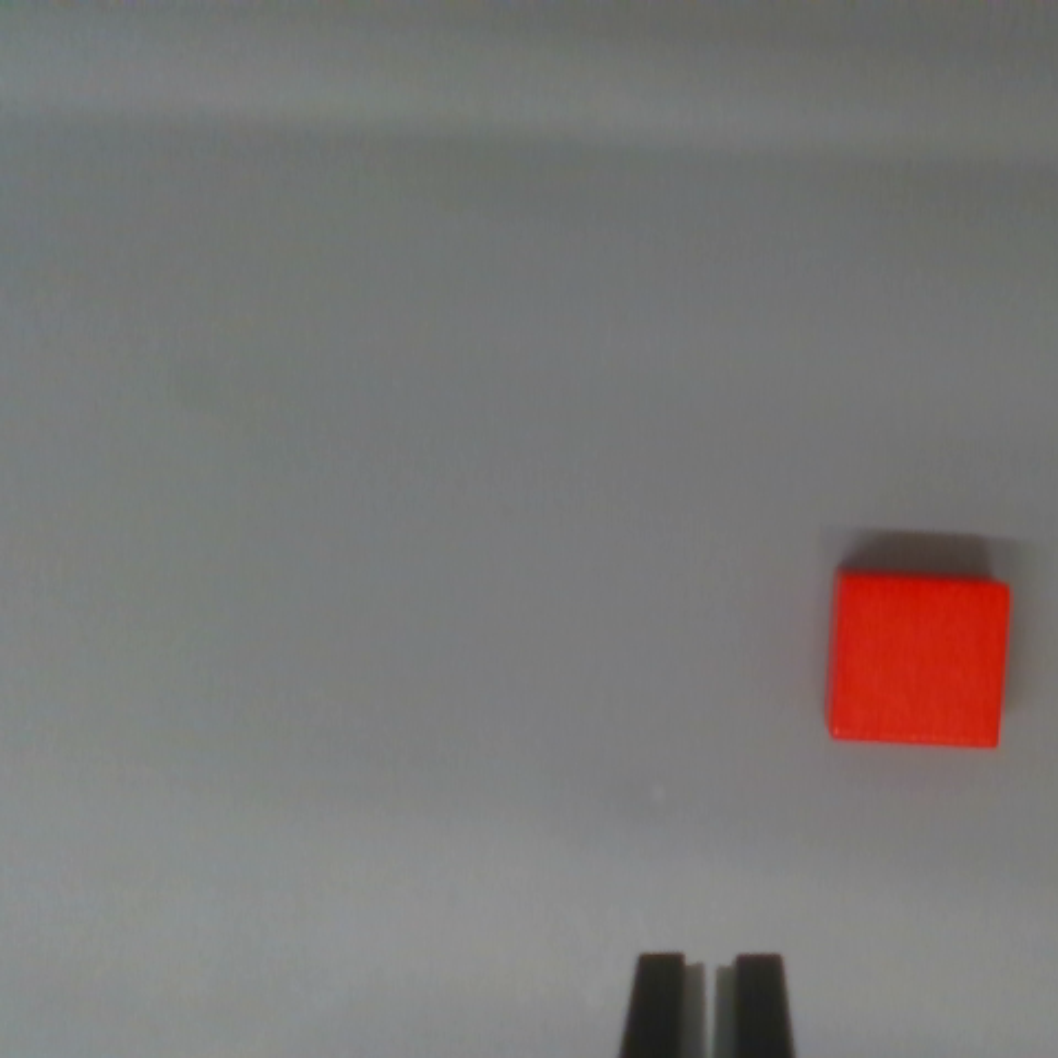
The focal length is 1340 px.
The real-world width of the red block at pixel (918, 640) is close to 2 in.
